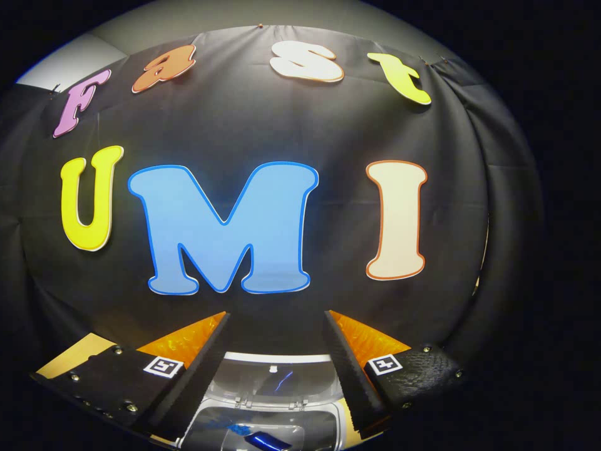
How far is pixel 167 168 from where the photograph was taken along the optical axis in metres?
0.321

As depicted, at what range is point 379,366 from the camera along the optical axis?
0.204ft

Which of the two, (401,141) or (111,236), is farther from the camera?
(401,141)

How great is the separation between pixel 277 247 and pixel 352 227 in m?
0.162

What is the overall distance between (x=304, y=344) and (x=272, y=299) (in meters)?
0.184

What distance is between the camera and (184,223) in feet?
1.118

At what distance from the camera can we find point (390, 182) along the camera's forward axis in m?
0.416

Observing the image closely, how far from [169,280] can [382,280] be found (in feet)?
1.587

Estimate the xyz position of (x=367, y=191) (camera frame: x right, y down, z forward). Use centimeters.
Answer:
(14.4, -8.2, 40.6)

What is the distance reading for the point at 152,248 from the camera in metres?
0.329

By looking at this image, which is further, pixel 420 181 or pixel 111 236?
pixel 420 181

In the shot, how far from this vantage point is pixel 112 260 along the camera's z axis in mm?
301

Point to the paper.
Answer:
(239, 430)

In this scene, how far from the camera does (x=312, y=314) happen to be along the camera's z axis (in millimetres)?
415

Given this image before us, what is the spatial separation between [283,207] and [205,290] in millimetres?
253

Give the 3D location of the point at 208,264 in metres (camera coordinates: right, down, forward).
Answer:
(-0.179, 0.085, 0.357)

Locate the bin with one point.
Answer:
(270,432)

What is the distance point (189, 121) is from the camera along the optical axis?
0.320 metres
